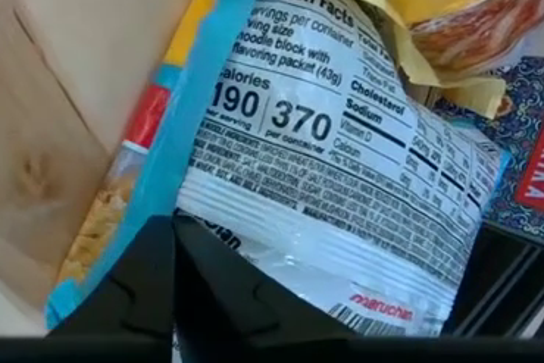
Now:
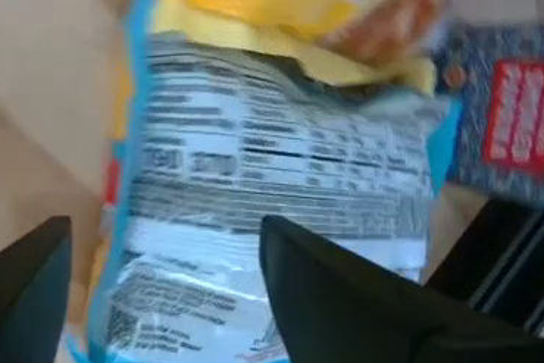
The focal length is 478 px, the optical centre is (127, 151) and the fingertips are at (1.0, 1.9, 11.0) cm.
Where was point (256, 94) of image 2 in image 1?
[370, 55]
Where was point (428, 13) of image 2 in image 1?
[525, 25]
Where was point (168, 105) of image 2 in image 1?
[265, 34]
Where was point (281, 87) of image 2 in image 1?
[390, 63]
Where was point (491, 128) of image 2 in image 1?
[532, 166]
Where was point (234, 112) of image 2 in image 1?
[344, 66]
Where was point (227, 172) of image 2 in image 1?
[319, 135]
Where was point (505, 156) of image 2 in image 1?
[543, 197]
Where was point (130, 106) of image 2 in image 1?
[204, 24]
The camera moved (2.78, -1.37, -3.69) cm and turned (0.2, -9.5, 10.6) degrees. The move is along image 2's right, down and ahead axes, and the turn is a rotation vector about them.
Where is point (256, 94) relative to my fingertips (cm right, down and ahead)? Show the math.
Match in image 1: (370, 55)
Lens distortion: small
Corrected for the turn = (370, 55) rotated by (-0.2, 9.5, -10.6) degrees = (454, -8)
Disparity in x = 454 - 256 = 198 px
Pixels from centre = 454 - 127 = 327 px
Depth = (focal length · move right - pixels from centre · move ahead) / disparity = (478 · 2.78 - 327 · (-3.69)) / 198 = (1328.84 - (-1206.63)) / 198 = 2535.47 / 198 = 12.8 cm
Right of the camera = (x - centre x) · depth / focal length = (256 - 127) · 12.8 / 478 = 3.5 cm
Down from the camera = (y - centre y) · depth / focal length = (94 - 151) · 12.8 / 478 = -1.5 cm
From the fingertips = (right, down, depth) - fingertips = (3.5, -1.5, 12.8) - (1.0, 1.9, 11.0) = (2.5, -3.4, 1.8) cm
Is that point where the fingertips would close? no
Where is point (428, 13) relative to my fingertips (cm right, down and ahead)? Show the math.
Match in image 1: (525, 25)
Lens distortion: small
Corrected for the turn = (525, 25) rotated by (-0.2, 9.5, -10.6) degrees = (643, -86)
Disparity in x = 643 - 428 = 215 px
Pixels from centre = 643 - 127 = 516 px
Depth = (focal length · move right - pixels from centre · move ahead) / disparity = (478 · 2.78 - 516 · (-3.69)) / 215 = (1328.84 - (-1904.04)) / 215 = 3232.88 / 215 = 15.0 cm
Right of the camera ≈ 9.6 cm
Down from the camera ≈ -4.4 cm
From the fingertips = (right, down, depth) - fingertips = (9.6, -4.4, 15.0) - (1.0, 1.9, 11.0) = (8.6, -6.3, 4.0) cm
Is that point where the fingertips would close? no
